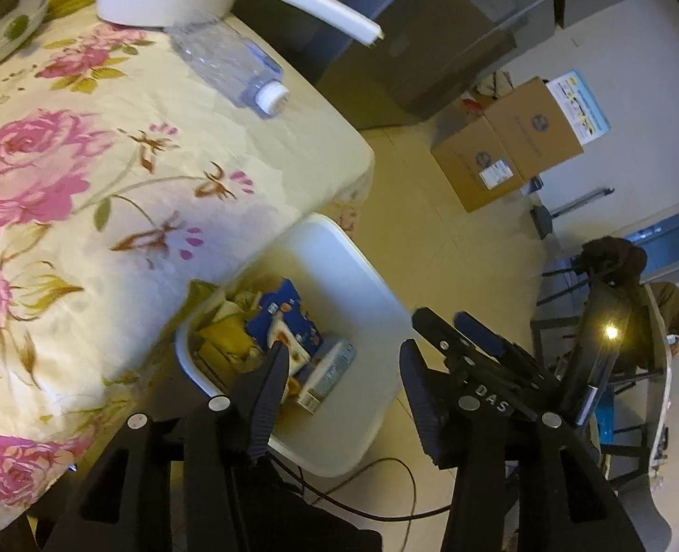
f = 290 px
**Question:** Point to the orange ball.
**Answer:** Not visible

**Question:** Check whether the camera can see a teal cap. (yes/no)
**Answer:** No

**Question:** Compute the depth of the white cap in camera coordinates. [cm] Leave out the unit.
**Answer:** 22.5

